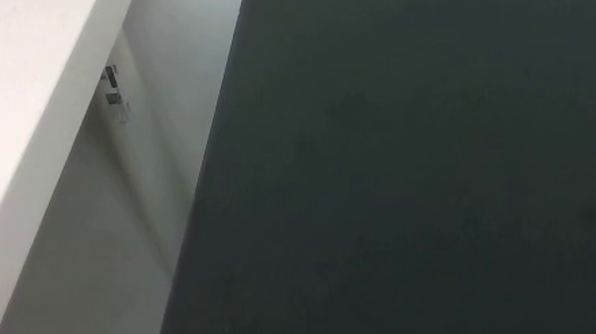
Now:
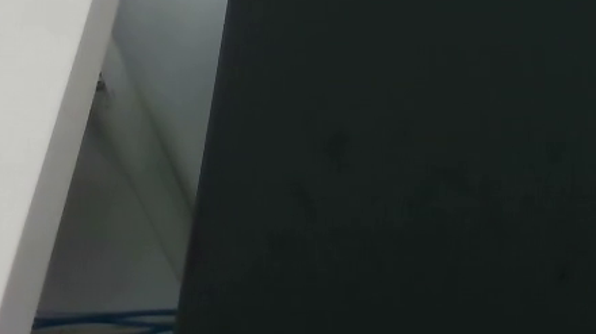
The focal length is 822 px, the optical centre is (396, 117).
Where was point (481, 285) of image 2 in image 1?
[503, 225]
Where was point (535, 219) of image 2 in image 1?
[558, 165]
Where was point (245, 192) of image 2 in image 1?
[255, 151]
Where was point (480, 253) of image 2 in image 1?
[500, 196]
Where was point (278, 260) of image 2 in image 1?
[288, 208]
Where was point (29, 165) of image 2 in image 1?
[33, 113]
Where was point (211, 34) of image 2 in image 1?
[228, 56]
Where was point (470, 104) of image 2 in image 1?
[487, 69]
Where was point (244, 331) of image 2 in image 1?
[250, 273]
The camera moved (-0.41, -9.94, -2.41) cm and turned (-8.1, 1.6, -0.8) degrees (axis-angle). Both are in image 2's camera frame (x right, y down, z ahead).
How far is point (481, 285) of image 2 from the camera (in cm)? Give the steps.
Match in image 1: (503, 225)
Lens distortion: small
Corrected for the turn = (503, 225) rotated by (8.1, -1.6, 0.8) degrees = (478, 109)
Parallax in y = 109 - 285 = -176 px
Pixels from centre = 109 - 117 = -8 px
Depth = (focal length × move down - pixels from centre × move ahead) / parallax = (822 × (-9.94) - (-8) × (-2.41)) / (-176) = (-8170.68 - 19.28) / (-176) = -8189.96 / (-176) = 46.5 cm
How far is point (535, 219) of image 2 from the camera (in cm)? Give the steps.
Match in image 1: (558, 165)
Lens distortion: small
Corrected for the turn = (558, 165) rotated by (8.1, -1.6, 0.8) degrees = (535, 51)
Parallax in y = 51 - 219 = -168 px
Pixels from centre = 51 - 117 = -66 px
Depth = (focal length × move down - pixels from centre × move ahead) / parallax = (822 × (-9.94) - (-66) × (-2.41)) / (-168) = (-8170.68 - 159.06) / (-168) = -8329.74 / (-168) = 49.6 cm
